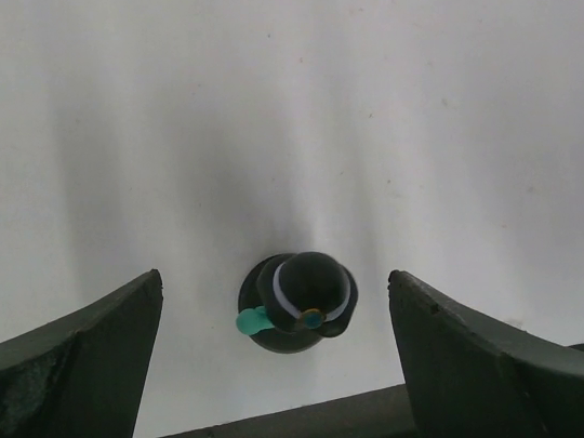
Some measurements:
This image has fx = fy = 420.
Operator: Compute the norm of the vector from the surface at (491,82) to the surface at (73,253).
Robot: 22.0 cm
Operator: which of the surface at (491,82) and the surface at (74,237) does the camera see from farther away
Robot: the surface at (491,82)
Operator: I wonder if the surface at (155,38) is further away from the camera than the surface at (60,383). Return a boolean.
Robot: true
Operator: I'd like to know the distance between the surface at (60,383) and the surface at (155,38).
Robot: 16.1 cm
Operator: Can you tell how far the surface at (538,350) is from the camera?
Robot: 8.0 cm
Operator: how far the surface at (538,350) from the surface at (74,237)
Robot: 17.7 cm
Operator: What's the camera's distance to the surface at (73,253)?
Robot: 18.2 cm
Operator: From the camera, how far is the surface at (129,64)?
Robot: 18.9 cm
